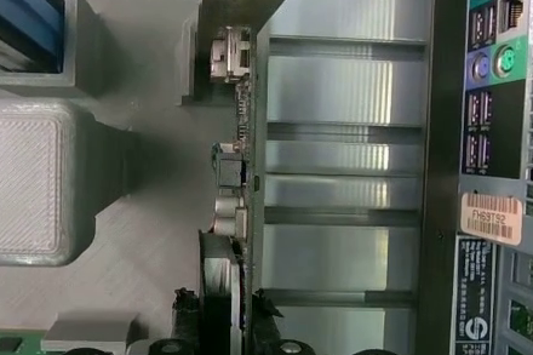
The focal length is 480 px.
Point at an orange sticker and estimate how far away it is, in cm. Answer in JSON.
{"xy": [492, 217], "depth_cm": 18.7}
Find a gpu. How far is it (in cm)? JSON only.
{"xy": [230, 269], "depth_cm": 13.2}
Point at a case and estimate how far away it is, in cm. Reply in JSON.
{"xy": [445, 50], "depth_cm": 20.8}
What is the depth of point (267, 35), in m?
0.219
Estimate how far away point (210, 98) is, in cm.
21.0
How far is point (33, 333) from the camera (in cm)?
21.6
